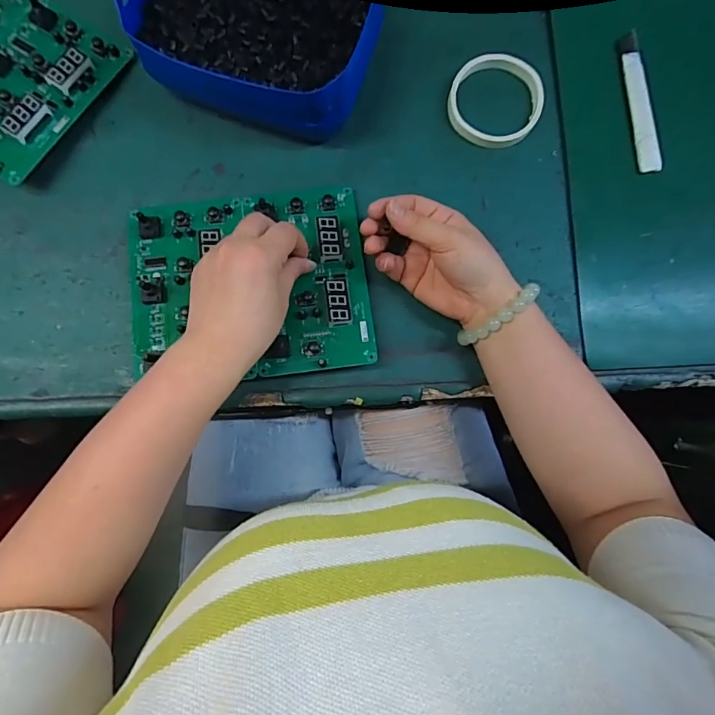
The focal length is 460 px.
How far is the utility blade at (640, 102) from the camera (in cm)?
44.4
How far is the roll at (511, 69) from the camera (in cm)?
43.7
